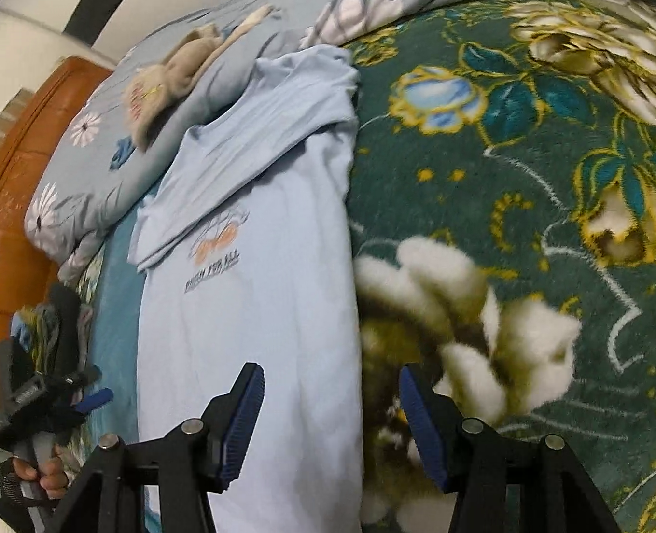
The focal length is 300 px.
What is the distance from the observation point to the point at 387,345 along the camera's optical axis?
147mm

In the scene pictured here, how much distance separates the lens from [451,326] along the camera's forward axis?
5.16 inches

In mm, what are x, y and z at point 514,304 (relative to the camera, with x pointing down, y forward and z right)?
(16, 116, 86)

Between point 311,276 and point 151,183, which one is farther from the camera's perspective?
point 151,183

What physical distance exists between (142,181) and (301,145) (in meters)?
0.42

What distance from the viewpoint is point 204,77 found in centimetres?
35.4

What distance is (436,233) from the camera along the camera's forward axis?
14.9cm

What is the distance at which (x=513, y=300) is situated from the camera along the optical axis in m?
0.12

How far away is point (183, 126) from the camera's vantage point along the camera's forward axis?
0.39 m

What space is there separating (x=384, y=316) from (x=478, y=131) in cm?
12.7

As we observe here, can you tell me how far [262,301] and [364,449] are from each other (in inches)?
4.65

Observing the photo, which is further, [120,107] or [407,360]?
[120,107]

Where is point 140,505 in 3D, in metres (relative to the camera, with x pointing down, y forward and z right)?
(0.062, 0.047, -0.051)

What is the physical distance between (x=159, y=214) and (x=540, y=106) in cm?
43.8

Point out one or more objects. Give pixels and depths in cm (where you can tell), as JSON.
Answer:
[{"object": "grey-blue flowered quilt", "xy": [147, 121], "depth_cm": 39.9}, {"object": "wooden headboard", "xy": [3, 232]}, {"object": "dark green floral blanket", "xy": [548, 179], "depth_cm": 11.9}, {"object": "beige plush garment", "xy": [176, 68], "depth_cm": 35.5}]

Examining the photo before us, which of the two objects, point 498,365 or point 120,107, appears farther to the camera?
point 120,107

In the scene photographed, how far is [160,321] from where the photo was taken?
28.8 centimetres

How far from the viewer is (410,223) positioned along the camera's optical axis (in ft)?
0.53
